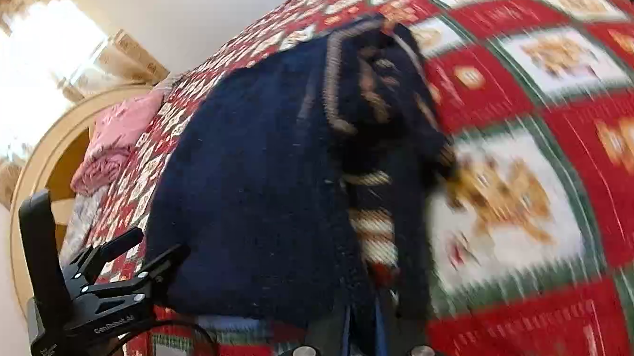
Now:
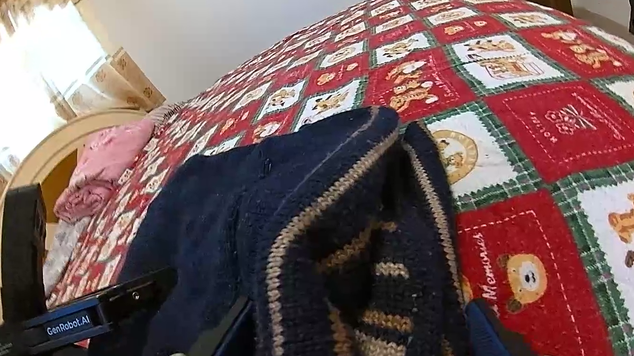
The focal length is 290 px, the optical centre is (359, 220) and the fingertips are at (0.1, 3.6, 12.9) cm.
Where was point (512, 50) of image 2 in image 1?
out of view
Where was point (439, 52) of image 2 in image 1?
out of view
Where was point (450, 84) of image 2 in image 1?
[426, 8]
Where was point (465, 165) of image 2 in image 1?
[432, 42]
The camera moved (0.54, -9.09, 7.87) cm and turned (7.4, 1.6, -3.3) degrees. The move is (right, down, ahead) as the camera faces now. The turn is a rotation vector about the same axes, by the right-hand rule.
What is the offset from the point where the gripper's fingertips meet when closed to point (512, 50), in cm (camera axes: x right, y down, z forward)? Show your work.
Match in image 1: out of view, so can't triangulate
Depth: about 21.1 cm
Right of the camera: about 14.6 cm
Down from the camera: about -16.2 cm
Offset = (right, down, depth) - fingertips = (14.6, -16.2, 21.1) - (0.1, 3.6, 12.9) = (14.5, -19.8, 8.2) cm
Between the fingers? no
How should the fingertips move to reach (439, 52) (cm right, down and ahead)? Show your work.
Match in image 1: out of view, so can't triangulate
Depth: about 26.1 cm
Right of the camera: about 8.5 cm
Down from the camera: about -17.9 cm
Offset = (right, down, depth) - fingertips = (8.5, -17.9, 26.1) - (0.1, 3.6, 12.9) = (8.4, -21.5, 13.2) cm
Between the fingers? no
